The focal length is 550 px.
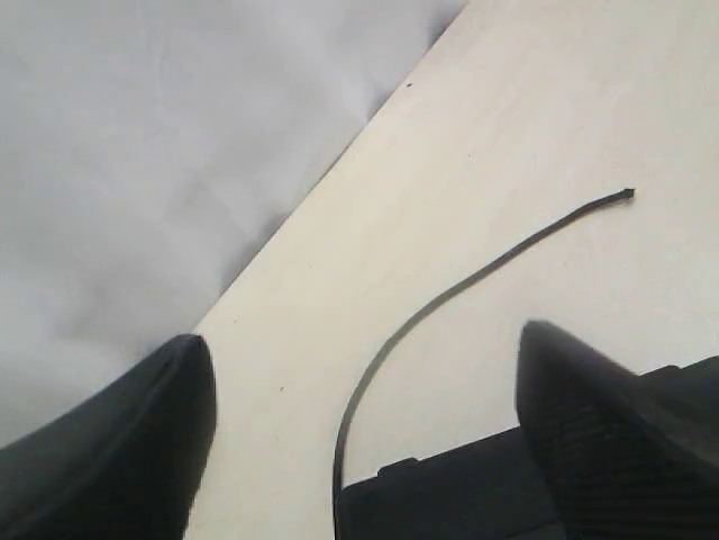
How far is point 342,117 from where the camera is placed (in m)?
0.692

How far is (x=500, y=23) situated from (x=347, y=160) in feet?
0.983

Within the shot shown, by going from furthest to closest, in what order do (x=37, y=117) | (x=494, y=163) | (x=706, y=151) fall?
1. (x=494, y=163)
2. (x=706, y=151)
3. (x=37, y=117)

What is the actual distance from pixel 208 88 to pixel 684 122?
18.14 inches

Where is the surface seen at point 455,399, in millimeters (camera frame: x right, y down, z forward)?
(78, 124, 443)

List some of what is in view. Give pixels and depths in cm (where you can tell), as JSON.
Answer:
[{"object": "white backdrop", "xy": [170, 134], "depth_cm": 51.8}, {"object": "black cord", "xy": [446, 294]}]

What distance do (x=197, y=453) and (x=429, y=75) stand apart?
2.340 ft

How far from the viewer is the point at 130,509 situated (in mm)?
82

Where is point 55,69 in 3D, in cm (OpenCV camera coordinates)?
(-23.1, -13.5, 42.9)

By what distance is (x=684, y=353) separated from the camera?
0.401 meters

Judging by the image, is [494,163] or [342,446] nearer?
[342,446]

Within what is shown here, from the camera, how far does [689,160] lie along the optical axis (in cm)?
50.9

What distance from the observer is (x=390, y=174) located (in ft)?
2.135

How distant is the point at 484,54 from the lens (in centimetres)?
73.9

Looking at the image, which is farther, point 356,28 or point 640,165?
point 356,28

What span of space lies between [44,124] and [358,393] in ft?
1.089

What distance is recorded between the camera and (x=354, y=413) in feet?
1.533

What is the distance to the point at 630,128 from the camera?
1.836 ft
